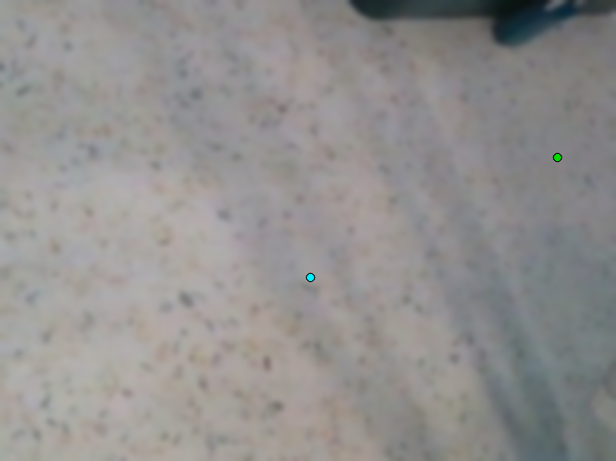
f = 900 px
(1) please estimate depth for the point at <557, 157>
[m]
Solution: 0.35
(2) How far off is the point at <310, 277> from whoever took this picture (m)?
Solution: 0.27
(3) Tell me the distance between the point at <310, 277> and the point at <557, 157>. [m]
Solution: 0.13
